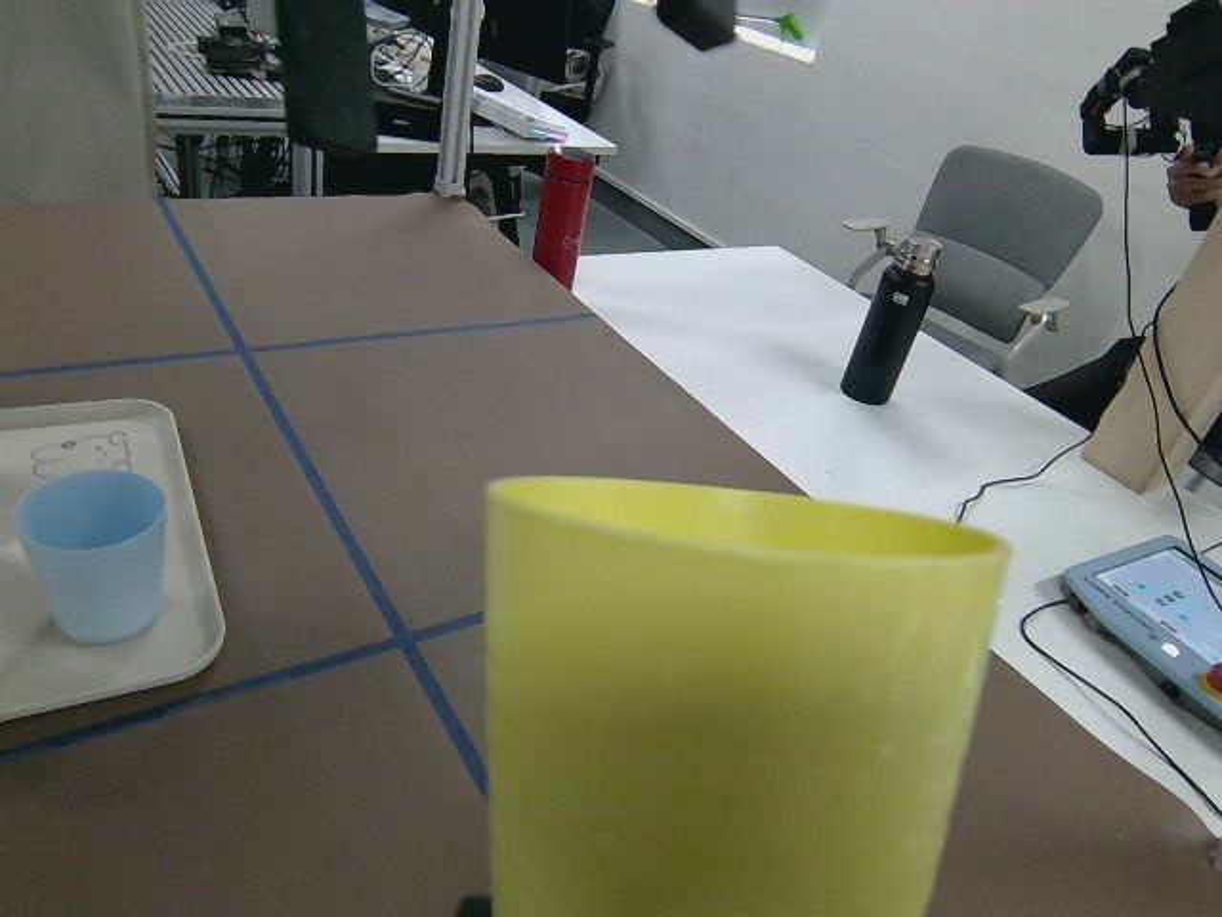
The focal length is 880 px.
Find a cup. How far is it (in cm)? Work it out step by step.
Pixel: (90, 526)
Edge pixels: (89, 472), (89, 642)
Apparent span = 642 - 472 = 170 px
Physical span ≈ 10.0 cm
Distance from the camera = focal length × physical span / apparent span = 880 × 10.0 / 170 = 51.8 cm
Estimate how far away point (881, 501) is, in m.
1.02
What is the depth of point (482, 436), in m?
0.79
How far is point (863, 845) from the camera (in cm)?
12.3
